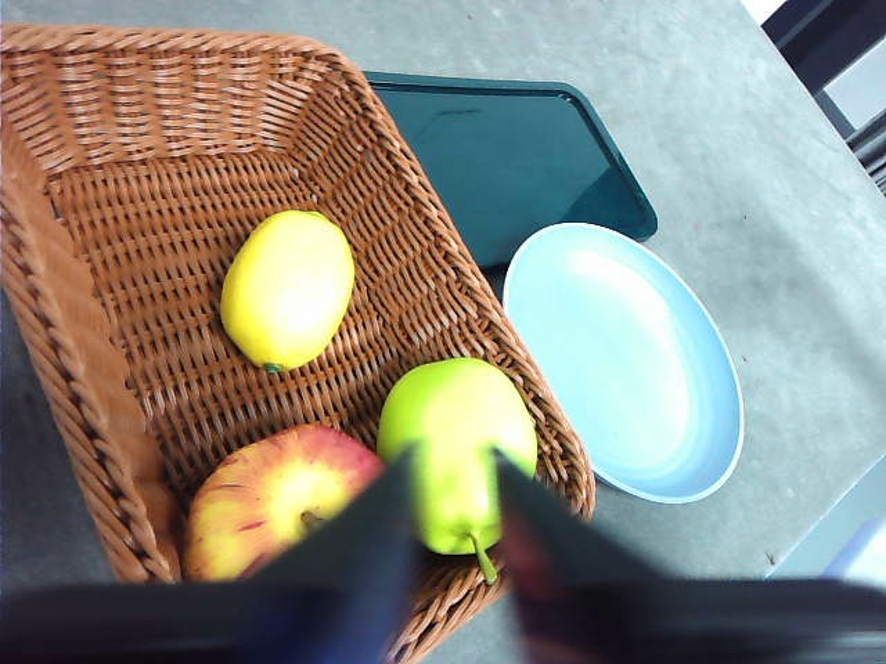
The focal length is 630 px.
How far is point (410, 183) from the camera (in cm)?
32.8
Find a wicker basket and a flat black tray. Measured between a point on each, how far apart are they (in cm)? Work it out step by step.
Wicker basket: pixel (85, 417), depth ≈ 20.6 cm
Flat black tray: pixel (514, 152), depth ≈ 48.3 cm
Offset in the image plane ≈ 23.6 cm
Depth offset = 48.3 - 20.6 = 27.7 cm
Straight-line distance = sqrt(offset in the image plane^2 + depth offset^2) = sqrt(23.6^2 + 27.7^2) = 36.4 cm
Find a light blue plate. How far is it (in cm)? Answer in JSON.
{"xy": [623, 360], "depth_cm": 43.9}
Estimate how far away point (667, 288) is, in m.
0.477
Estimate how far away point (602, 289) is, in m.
0.461
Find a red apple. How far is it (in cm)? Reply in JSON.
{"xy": [270, 500], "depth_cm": 21.1}
